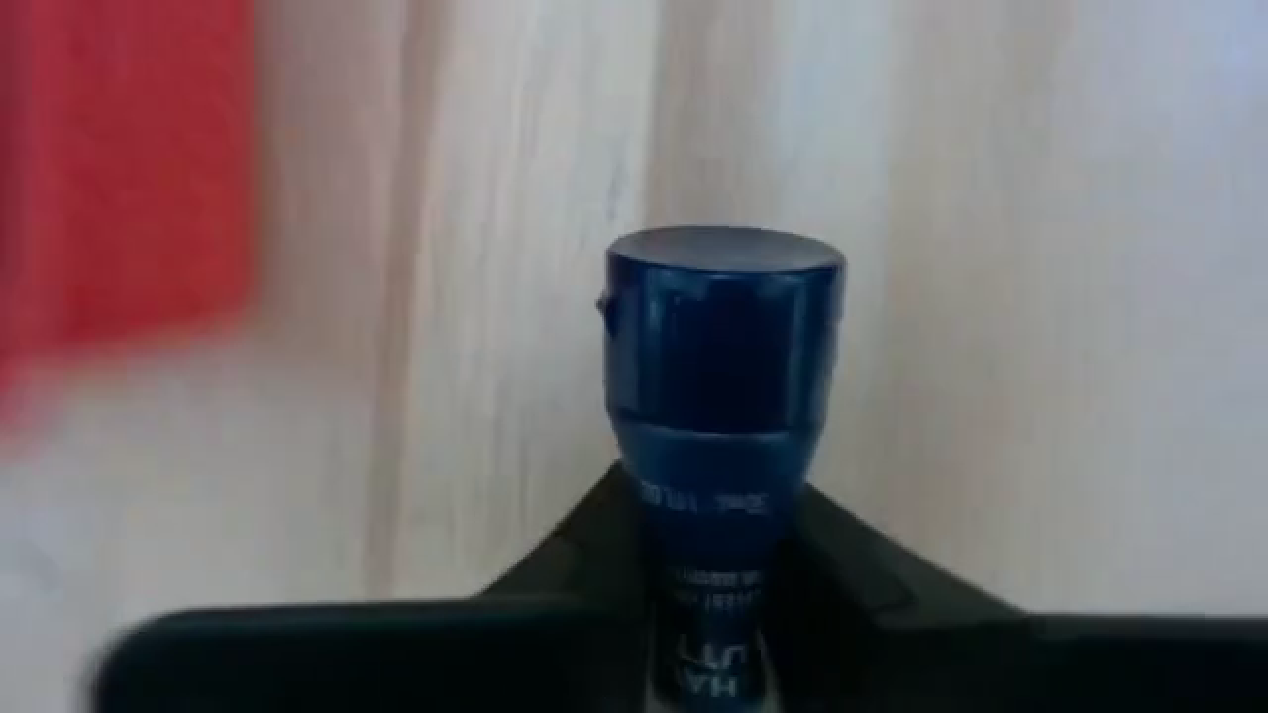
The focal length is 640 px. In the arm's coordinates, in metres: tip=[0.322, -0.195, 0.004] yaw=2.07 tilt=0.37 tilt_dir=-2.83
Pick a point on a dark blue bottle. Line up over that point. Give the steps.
Dark blue bottle: pixel (724, 387)
Where the gripper would land: (698, 474)
Offset right in the image ≈ -0.004 m
Offset up in the image ≈ 0.016 m
Image right, in the arm's axes = (cos(yaw), sin(yaw)) = (cos(2.07), sin(2.07)) = (-0.479, 0.878)
Image up, in the arm's axes = (-sin(yaw), cos(yaw)) = (-0.878, -0.479)
Move = offset right × image right + offset up × image up = -0.004 × (-0.479, 0.878) + 0.016 × (-0.878, -0.479) = (-0.012, -0.011) m
New position = tip + move = (0.322, -0.195) + (-0.012, -0.011) = (0.310, -0.206) m
Distance to move = √((-0.012)² + (-0.011)²) = 0.016 m
Lined up before moving (within 0.02 m)? 0.016 < 0.02, so yes
